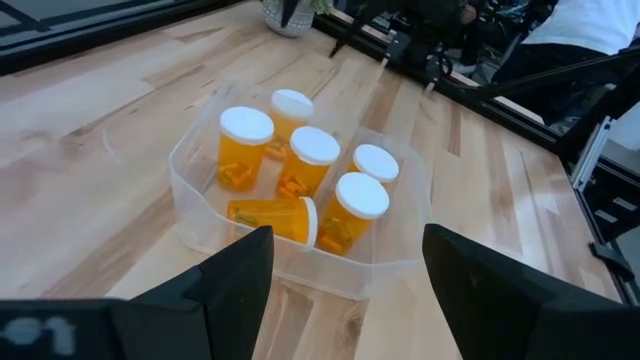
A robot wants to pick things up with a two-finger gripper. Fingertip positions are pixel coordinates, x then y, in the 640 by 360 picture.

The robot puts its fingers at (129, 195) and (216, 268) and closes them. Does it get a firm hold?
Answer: No

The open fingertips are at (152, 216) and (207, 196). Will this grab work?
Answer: Yes

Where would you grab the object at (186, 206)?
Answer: [[156, 184], [232, 257]]

